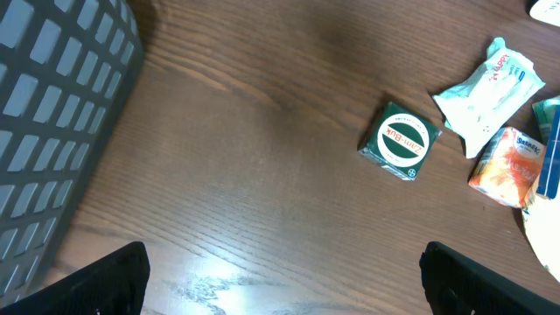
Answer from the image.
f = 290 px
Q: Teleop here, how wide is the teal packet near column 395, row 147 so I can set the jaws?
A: 6.3 centimeters.
